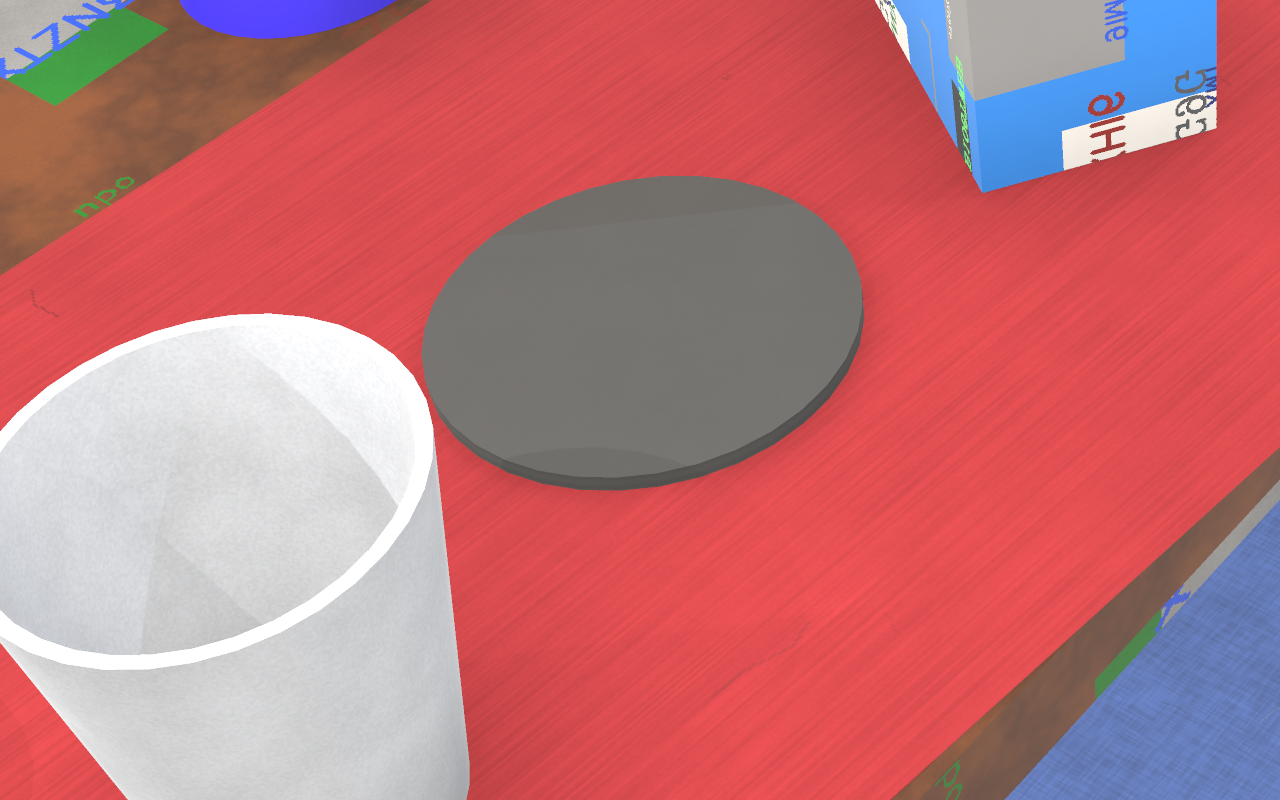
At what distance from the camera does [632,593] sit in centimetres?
49.1

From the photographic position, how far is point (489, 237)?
0.581 metres

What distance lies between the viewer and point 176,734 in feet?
1.290

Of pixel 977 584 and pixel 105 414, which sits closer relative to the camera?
pixel 105 414

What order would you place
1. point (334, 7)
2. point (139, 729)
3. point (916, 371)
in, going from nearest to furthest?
1. point (139, 729)
2. point (916, 371)
3. point (334, 7)

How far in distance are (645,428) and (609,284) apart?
4.9 centimetres

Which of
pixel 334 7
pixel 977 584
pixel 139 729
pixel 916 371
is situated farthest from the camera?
pixel 334 7

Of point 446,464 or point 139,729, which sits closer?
point 139,729

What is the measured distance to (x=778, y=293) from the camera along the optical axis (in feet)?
1.782

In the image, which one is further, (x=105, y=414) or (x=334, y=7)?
(x=334, y=7)

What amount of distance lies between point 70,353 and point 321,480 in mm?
146

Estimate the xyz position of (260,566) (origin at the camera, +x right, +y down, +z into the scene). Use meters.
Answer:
(-0.072, 0.032, 0.465)

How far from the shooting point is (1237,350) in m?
0.513

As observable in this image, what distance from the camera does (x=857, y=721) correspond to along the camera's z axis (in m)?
0.458

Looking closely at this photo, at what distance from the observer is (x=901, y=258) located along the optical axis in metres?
0.551

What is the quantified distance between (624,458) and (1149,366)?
112mm

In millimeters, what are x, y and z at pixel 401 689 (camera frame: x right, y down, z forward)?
(-40, 49, 412)

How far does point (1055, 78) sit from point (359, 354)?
19.6 cm

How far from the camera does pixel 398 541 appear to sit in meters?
0.390

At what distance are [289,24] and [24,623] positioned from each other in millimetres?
276

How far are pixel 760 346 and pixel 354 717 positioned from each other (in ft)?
0.525

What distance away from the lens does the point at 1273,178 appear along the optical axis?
55.0cm

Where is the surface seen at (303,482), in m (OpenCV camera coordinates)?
(-0.063, 0.015, 0.454)
